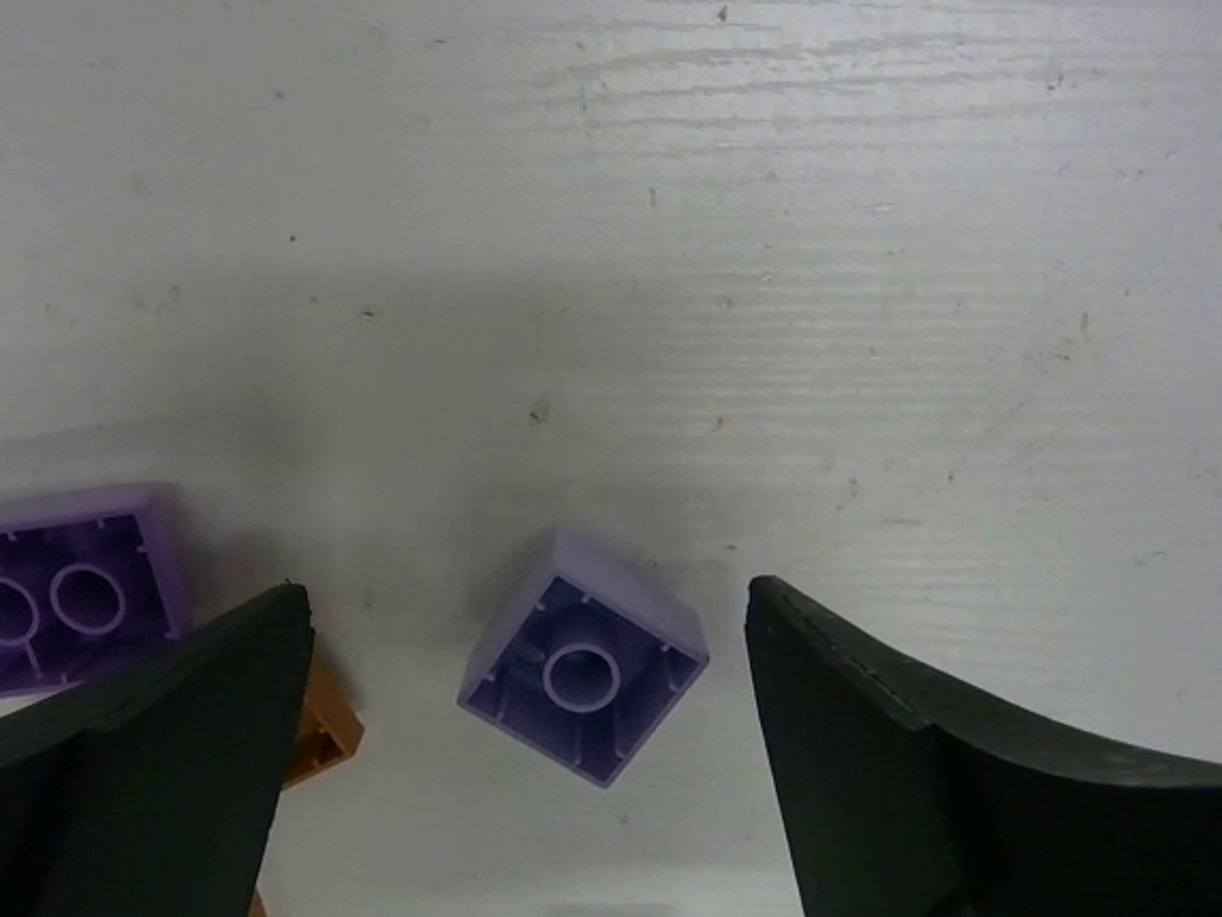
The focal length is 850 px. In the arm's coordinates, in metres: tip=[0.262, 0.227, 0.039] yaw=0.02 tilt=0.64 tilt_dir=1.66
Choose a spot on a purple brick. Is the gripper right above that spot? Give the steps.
Purple brick: pixel (588, 655)
Going straight down, the gripper lands at: (528, 598)
Error right in the picture ≈ 0.011 m
Error up in the picture ≈ -0.011 m
Picture right, in the arm's axes = (cos(yaw), sin(yaw)) = (cos(0.02), sin(0.02)) = (1.000, 0.020)
Picture up, in the arm's axes = (-sin(yaw), cos(yaw)) = (-0.020, 1.000)
Move = error right × picture right + error up × picture up = 0.011 × (1.000, 0.020) + (-0.011) × (-0.020, 1.000) = (0.011, -0.011) m
New position = tip + move = (0.262, 0.227) + (0.011, -0.011) = (0.273, 0.216) m
Length of the move = √(0.011² + (-0.011)²) = 0.016 m
Lined up (within 0.02 m)? 0.016 < 0.02, so yes
